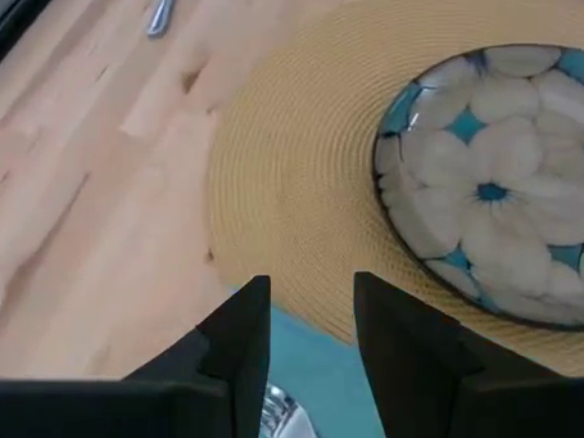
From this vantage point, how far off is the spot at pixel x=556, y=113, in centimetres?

Estimated at 31.2 centimetres.

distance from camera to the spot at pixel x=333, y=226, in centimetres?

It's 30.7 centimetres away.

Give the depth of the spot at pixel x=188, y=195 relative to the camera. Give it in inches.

Its depth is about 13.2 inches.

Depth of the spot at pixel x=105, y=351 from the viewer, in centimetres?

Roughly 29.2 centimetres.

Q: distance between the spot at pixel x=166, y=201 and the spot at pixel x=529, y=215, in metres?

It's about 0.268 metres.

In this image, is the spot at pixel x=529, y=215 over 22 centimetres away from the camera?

Yes

